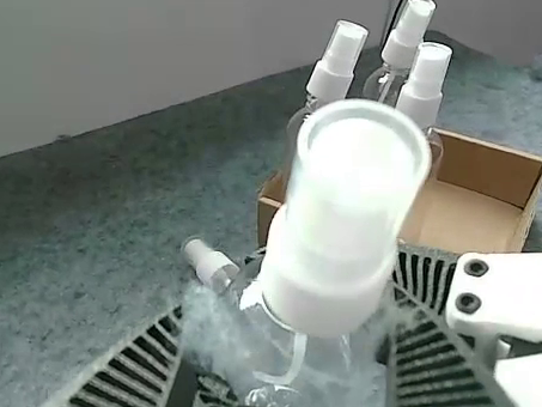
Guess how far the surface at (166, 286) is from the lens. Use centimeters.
It's roughly 33.5cm from the lens.
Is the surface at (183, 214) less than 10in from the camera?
no
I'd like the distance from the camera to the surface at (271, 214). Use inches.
About 13.8in from the camera.
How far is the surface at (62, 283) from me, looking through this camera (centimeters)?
Its depth is about 33.5cm.
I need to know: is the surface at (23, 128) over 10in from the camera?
yes
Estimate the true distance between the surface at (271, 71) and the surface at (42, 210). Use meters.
The distance is about 0.313m.
